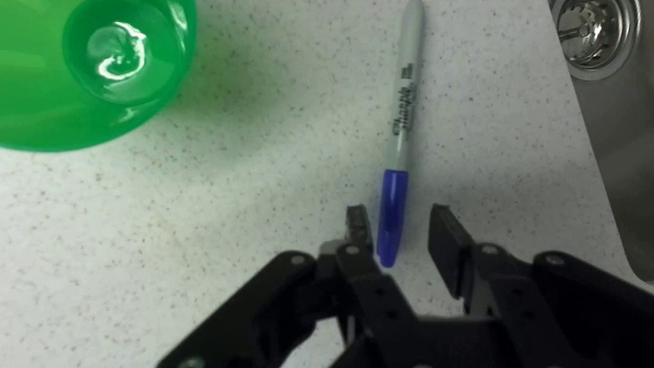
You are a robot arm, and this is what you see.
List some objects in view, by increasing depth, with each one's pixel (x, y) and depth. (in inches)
blue sharpie marker: [394, 196], 7.6 in
metal sink strainer: [597, 37], 15.9 in

